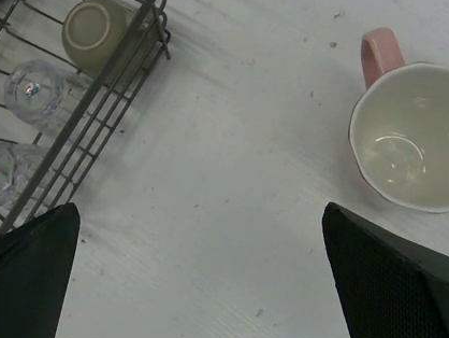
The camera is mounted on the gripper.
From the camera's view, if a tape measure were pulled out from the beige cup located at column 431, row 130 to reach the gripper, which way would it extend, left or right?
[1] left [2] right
1
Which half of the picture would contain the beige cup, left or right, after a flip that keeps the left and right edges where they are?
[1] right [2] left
1
